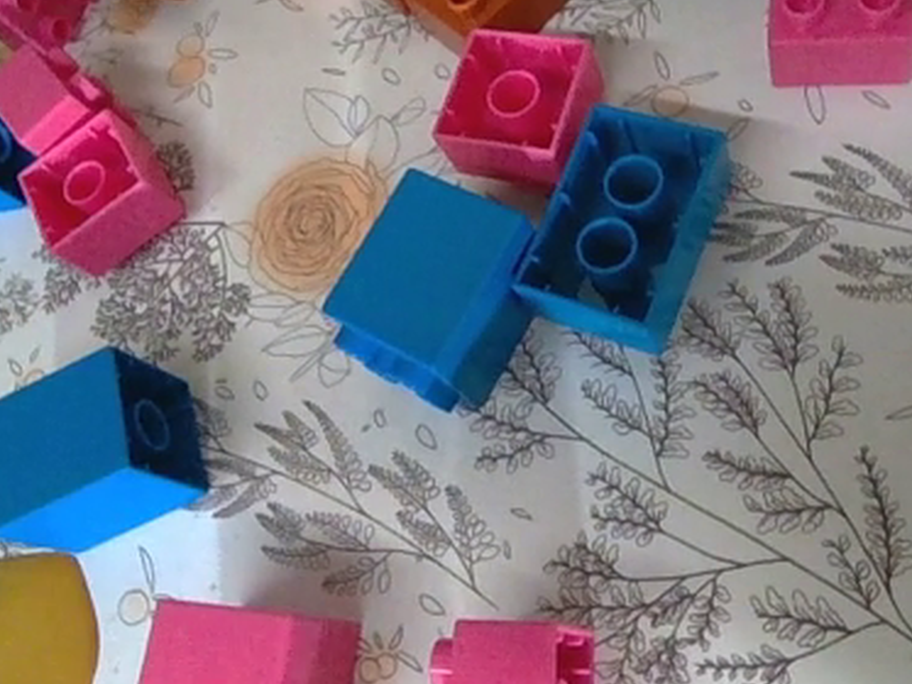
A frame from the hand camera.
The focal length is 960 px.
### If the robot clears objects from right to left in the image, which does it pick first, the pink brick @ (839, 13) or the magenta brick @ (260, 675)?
the pink brick

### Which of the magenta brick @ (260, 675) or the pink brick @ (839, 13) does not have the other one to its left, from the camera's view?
the magenta brick

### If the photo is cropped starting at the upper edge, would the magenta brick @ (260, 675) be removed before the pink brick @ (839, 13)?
no

